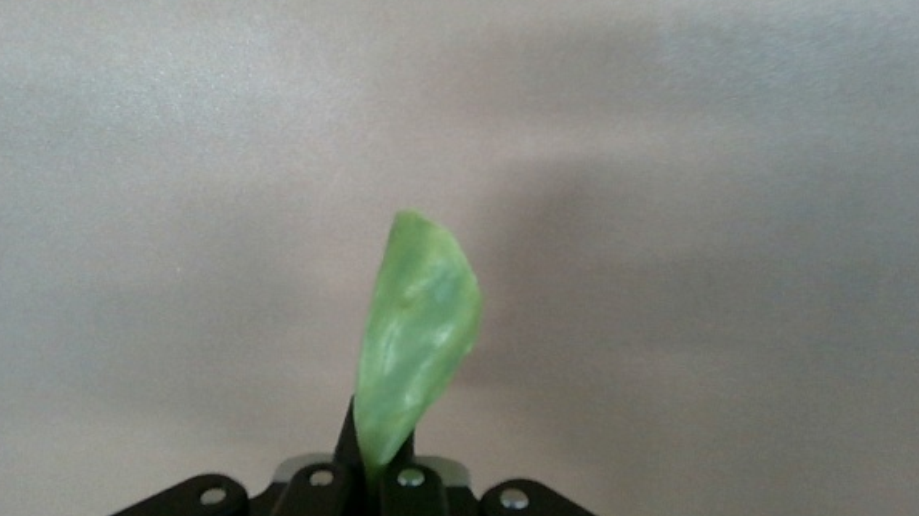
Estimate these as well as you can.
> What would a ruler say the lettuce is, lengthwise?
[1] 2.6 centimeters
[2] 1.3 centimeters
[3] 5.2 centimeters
[3]
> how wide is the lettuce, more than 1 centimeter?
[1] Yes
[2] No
[1]
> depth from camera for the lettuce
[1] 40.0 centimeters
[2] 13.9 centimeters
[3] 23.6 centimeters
[2]
